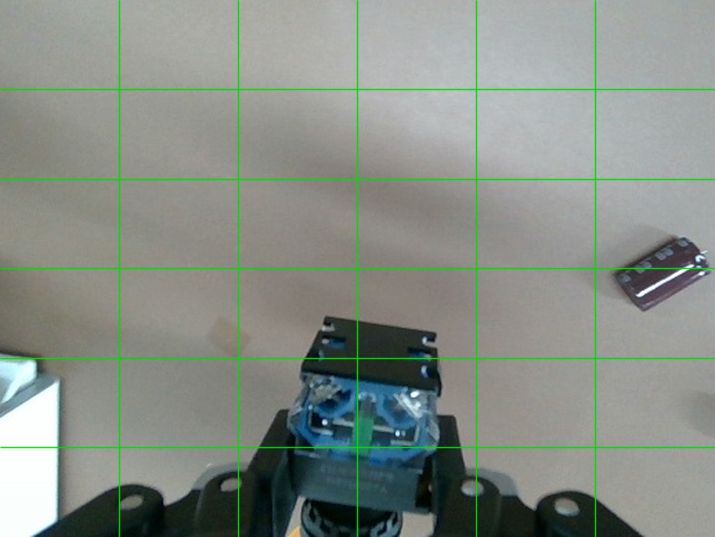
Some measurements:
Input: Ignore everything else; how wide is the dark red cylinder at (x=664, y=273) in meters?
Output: 0.033 m
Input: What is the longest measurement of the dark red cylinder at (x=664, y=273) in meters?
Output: 0.056 m
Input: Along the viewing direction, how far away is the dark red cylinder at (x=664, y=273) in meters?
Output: 0.354 m
